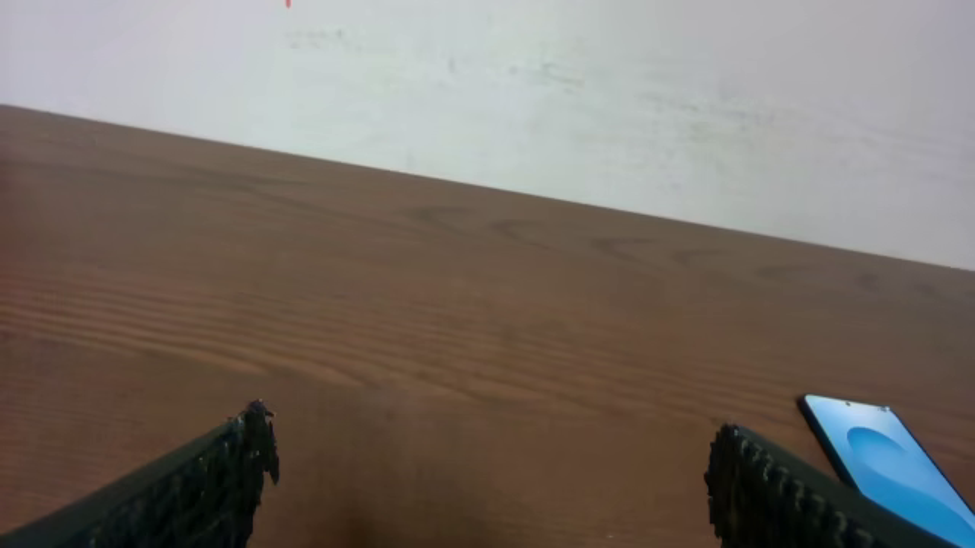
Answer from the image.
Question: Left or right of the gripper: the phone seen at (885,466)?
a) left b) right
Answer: b) right

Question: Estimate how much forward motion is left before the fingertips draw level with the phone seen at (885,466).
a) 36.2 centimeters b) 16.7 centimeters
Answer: b) 16.7 centimeters

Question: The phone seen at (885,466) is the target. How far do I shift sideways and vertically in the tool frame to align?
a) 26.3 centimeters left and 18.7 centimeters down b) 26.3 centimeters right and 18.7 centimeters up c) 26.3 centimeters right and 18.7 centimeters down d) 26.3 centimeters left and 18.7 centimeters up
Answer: c) 26.3 centimeters right and 18.7 centimeters down

